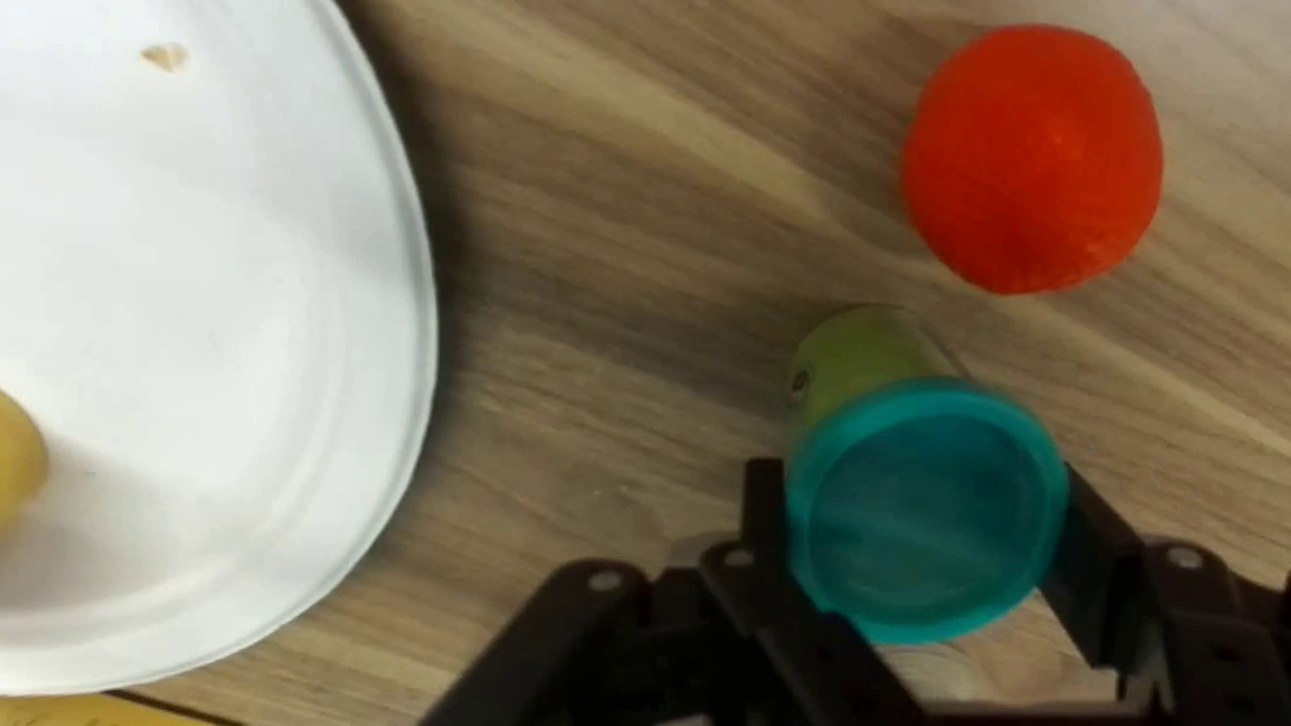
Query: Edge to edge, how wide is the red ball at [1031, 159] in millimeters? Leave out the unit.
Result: 41
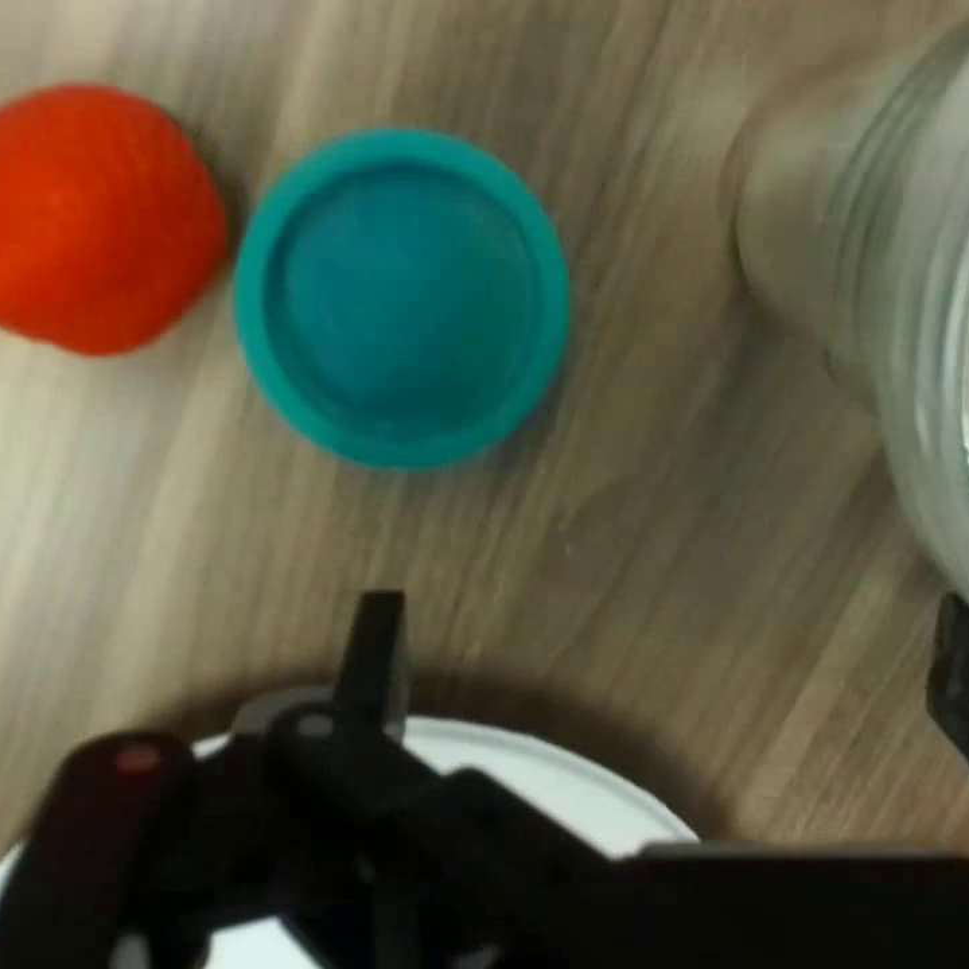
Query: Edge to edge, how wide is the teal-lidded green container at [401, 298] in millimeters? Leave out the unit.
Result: 50
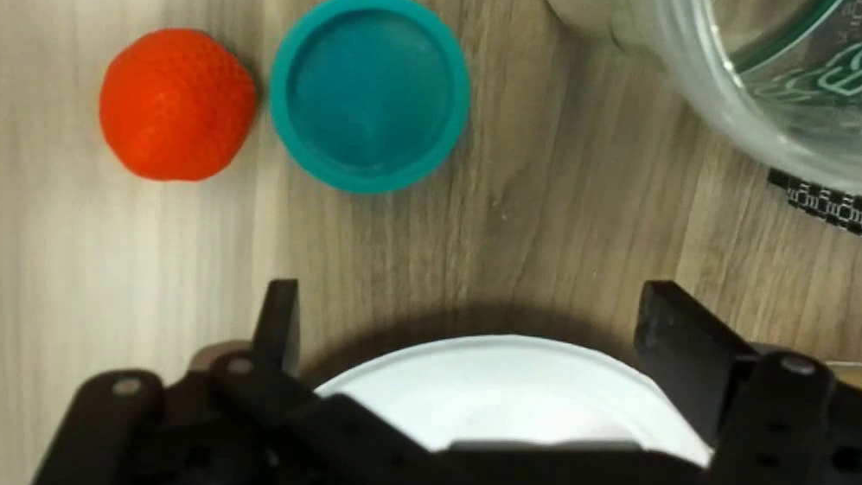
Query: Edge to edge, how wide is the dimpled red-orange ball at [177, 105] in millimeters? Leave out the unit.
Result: 44
